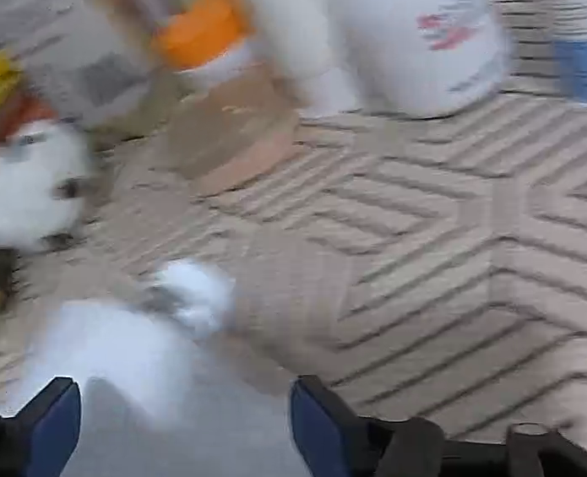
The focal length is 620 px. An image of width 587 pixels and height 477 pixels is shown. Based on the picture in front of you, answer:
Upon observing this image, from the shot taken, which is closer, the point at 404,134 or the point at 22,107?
the point at 404,134

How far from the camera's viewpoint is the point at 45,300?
1.129 feet

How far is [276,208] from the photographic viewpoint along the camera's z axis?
297 millimetres

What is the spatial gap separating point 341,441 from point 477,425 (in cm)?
8.6

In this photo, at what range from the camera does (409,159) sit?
0.27 metres

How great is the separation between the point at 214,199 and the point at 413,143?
11.0 centimetres

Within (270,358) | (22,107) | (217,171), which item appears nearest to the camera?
(270,358)

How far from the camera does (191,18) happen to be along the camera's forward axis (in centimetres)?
36.9

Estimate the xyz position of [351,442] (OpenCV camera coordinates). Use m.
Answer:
(0.011, 0.035, 0.104)

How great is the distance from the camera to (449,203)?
0.794 ft

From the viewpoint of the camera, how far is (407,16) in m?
0.24

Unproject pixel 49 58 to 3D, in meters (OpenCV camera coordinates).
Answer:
(-0.158, -0.121, 0.382)

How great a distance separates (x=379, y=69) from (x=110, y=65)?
188 mm

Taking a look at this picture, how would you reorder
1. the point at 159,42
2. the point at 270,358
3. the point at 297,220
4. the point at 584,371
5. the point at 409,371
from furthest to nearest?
the point at 159,42 → the point at 297,220 → the point at 270,358 → the point at 409,371 → the point at 584,371

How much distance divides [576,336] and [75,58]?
332 mm

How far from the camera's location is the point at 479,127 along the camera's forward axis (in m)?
0.26

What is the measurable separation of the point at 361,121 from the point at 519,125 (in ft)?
0.28

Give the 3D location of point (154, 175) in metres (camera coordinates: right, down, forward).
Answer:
(-0.086, -0.040, 0.385)

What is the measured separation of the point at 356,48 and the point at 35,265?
0.801 feet

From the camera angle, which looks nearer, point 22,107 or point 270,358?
point 270,358

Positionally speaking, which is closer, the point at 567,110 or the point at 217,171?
the point at 567,110

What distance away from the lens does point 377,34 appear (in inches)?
10.11

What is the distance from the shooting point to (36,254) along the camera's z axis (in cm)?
38.3
